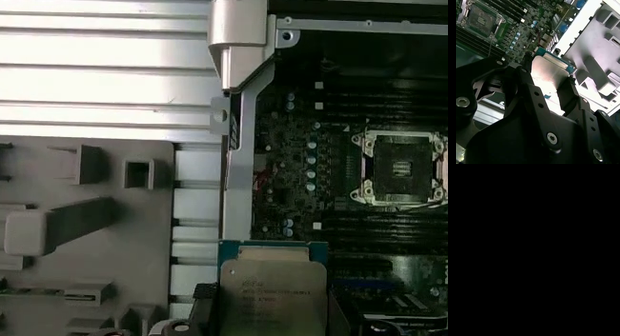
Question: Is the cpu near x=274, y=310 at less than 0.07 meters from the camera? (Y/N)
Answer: N

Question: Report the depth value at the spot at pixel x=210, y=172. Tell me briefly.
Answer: 0.400 meters.

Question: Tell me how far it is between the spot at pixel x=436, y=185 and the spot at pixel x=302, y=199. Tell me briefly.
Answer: Somewhere around 0.133 meters.

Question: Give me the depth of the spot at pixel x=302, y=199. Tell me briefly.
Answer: The spot at pixel x=302, y=199 sits about 0.372 meters away.

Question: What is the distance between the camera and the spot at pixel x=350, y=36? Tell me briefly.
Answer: About 0.235 meters.

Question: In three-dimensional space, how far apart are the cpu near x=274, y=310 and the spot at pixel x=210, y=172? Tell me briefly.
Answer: 0.257 meters

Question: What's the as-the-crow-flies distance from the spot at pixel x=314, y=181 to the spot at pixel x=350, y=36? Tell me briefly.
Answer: Roughly 0.166 meters in a straight line.

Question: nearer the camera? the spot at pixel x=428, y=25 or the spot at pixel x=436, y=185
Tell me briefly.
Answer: The spot at pixel x=428, y=25 is in front.

